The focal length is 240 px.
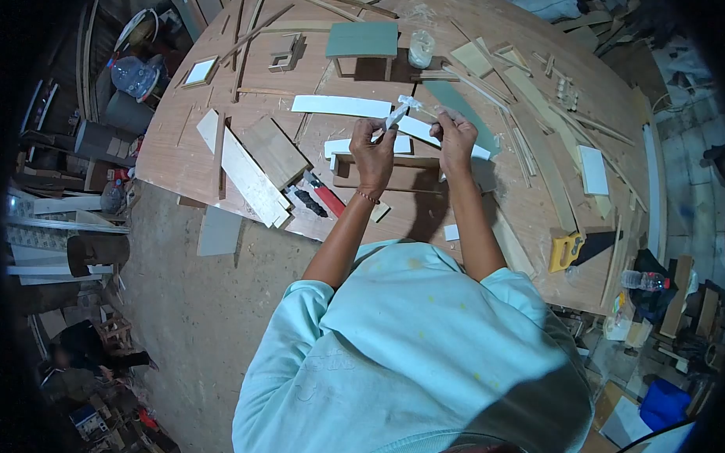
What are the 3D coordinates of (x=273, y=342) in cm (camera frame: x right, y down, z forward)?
(-9.8, 12.5, 22.7)

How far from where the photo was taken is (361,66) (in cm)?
58.8

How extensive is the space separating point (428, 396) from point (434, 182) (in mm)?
467

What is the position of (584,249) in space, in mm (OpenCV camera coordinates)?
(658, 62, 485)

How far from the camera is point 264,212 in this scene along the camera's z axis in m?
0.570

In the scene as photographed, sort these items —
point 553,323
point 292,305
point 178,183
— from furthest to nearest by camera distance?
point 178,183 → point 292,305 → point 553,323

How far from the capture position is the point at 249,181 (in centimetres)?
57.1

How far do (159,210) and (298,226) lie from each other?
5.882 feet

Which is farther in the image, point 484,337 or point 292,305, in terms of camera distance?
point 292,305

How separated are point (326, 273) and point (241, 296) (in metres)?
1.303

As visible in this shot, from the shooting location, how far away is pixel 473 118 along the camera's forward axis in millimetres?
549

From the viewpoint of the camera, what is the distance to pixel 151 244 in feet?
4.985

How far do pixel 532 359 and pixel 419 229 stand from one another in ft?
1.336

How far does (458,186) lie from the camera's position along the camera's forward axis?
0.340m

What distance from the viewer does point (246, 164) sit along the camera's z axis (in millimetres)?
577

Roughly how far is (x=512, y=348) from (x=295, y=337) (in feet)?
0.767

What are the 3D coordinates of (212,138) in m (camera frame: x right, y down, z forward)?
(-0.452, -0.265, 0.585)

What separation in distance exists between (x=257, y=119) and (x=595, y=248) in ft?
3.628

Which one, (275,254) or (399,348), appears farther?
(275,254)

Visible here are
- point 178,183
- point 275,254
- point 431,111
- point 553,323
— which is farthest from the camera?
point 275,254

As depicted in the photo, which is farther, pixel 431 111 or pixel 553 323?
pixel 431 111

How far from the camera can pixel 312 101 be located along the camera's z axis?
1.923ft

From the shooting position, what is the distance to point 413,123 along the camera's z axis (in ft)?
1.815
